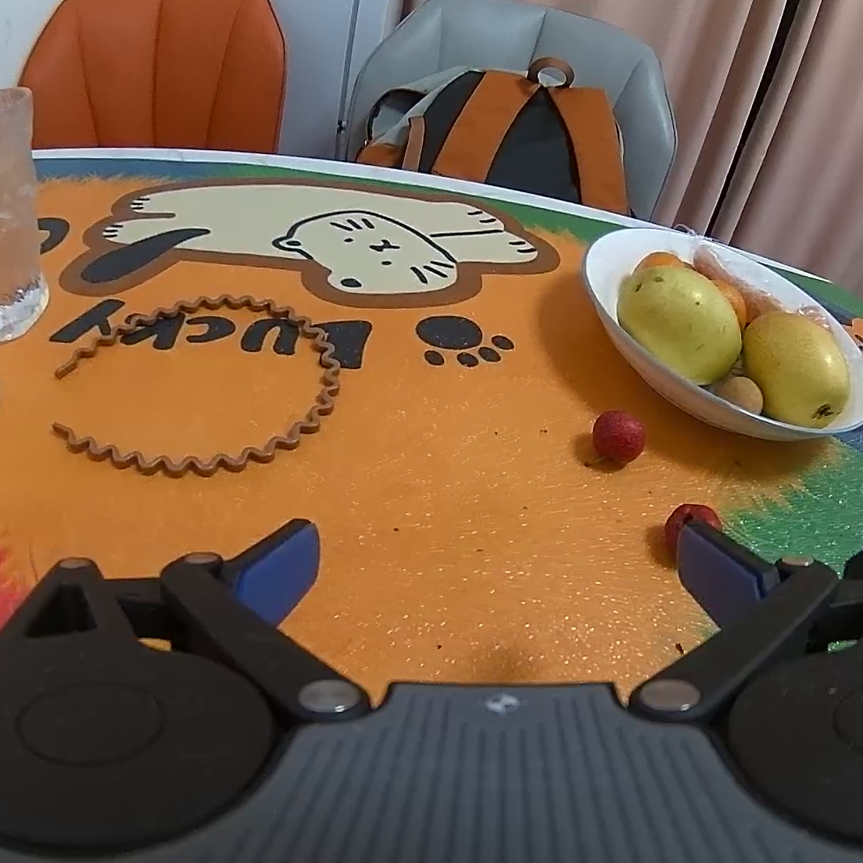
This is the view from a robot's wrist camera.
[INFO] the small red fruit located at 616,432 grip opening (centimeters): 2.6
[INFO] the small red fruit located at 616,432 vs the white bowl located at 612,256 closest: small red fruit
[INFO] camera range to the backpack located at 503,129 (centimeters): 70.7
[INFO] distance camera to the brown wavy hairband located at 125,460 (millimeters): 204
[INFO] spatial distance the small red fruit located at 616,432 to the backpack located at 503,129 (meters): 0.572
